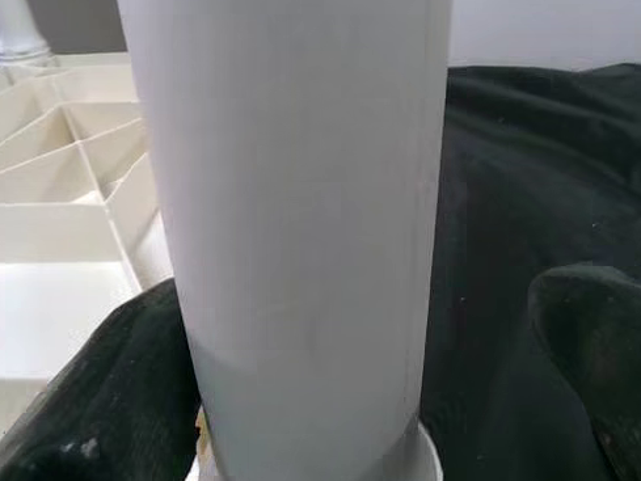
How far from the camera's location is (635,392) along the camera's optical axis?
0.067 metres

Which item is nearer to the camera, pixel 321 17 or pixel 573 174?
pixel 321 17

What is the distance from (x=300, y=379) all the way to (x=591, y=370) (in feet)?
0.145

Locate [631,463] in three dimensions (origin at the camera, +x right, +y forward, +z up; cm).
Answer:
(4.1, 6.8, -2.9)

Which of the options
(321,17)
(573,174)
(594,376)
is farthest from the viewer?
(573,174)

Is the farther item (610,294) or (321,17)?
(610,294)

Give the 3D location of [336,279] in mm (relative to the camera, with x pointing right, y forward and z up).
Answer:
(2, 60, -4)

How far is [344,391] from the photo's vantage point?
6.7 centimetres

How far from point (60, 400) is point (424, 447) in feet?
0.176

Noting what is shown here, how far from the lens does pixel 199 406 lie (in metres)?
0.080

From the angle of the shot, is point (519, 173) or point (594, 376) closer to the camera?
point (594, 376)

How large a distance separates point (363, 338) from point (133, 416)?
0.095ft

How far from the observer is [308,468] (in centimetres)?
7.4

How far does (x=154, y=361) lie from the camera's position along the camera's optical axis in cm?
6.9

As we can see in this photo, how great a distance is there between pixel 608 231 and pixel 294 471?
0.258 metres

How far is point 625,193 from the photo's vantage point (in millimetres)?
310

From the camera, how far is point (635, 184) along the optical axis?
0.318m

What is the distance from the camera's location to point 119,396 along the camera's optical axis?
0.063 metres

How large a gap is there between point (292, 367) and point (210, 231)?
2.0cm

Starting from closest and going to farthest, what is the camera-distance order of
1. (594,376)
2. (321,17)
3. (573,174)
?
(321,17) → (594,376) → (573,174)

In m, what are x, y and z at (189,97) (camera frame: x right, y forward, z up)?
(-0.014, 0.056, 0.015)

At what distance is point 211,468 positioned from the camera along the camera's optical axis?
0.289ft

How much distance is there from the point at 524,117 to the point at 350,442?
382 millimetres
